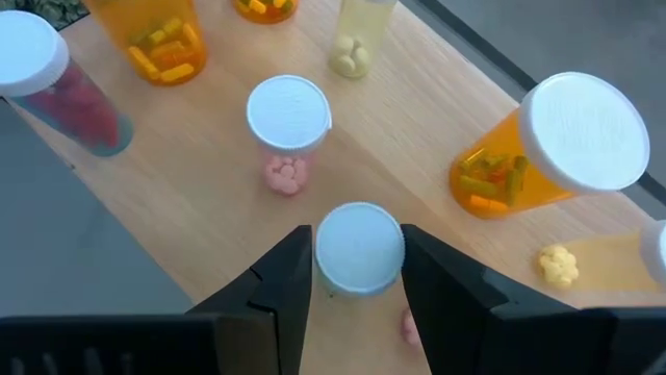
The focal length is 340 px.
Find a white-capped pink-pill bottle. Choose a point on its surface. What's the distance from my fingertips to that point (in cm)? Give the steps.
Where the fingertips would meet: at (362, 244), depth ≈ 10.9 cm
White-capped pink-pill bottle: at (289, 124), depth ≈ 10.5 cm
Ahead = object depth - fingertip depth = 10.5 - 10.9 = -0.4 cm
Right of the fingertips ≈ -2.3 cm
Down from the fingertips ≈ -3.8 cm
Straight-line distance = √(ahead² + right² + down²) = √((-0.4)² + (-2.3)² + (-3.8)²) = 4.5 cm
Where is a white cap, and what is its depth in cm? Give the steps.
Position in the image: (584, 133)
Opposite edges: (520, 132), (646, 132)
Size in pixels = 646 - 520 = 126 px
Real size ≈ 4.5 cm
Distance from the camera = focal length · real size / size in pixels = 340 · 4.5 / 126 = 12.1 cm
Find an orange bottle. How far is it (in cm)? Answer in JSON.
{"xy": [565, 150], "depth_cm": 11.1}
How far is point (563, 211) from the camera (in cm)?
17.9
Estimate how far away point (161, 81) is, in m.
0.17
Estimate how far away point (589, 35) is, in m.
1.56
